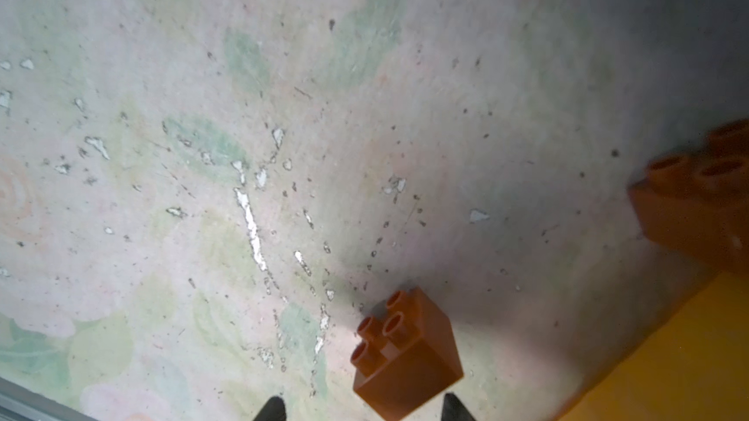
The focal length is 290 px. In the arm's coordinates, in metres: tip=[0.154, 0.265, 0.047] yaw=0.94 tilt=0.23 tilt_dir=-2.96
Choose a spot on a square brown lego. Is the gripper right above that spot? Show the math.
Square brown lego: at (408, 354)
Spot straight below the gripper: (357, 402)
Offset right in the picture ≈ 0.017 m
Offset up in the picture ≈ 0.020 m
Picture right, in the arm's axes = (cos(yaw), sin(yaw)) = (cos(0.94), sin(0.94)) = (0.590, 0.808)
Picture up, in the arm's axes = (-sin(yaw), cos(yaw)) = (-0.808, 0.590)
Move = offset right × picture right + offset up × picture up = 0.017 × (0.590, 0.808) + 0.020 × (-0.808, 0.590) = (-0.006, 0.026) m
Goal = tip + move = (0.154, 0.265) + (-0.006, 0.026) = (0.148, 0.291) m
Distance to move = √((-0.006)² + 0.026²) = 0.027 m
Lined up (within 0.02 m)? 0.027 ≥ 0.02, so no
